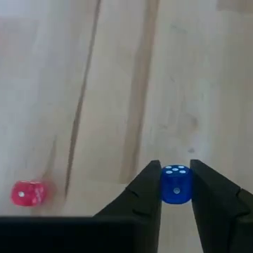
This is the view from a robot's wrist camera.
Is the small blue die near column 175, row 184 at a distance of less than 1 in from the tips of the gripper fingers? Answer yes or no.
Yes
